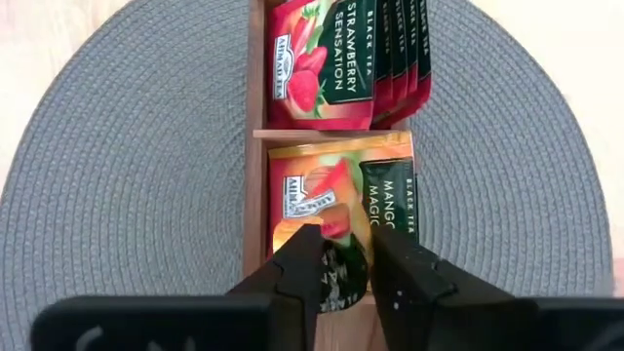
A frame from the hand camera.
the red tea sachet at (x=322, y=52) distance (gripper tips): 8 cm
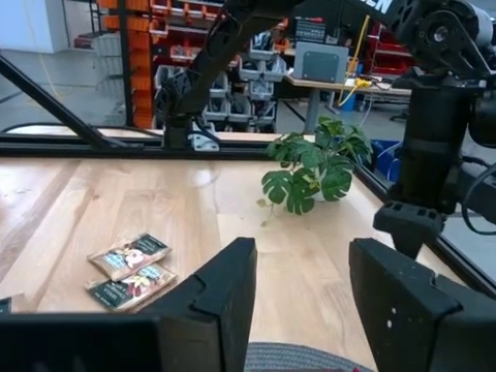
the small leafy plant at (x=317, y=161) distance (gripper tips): 41 cm
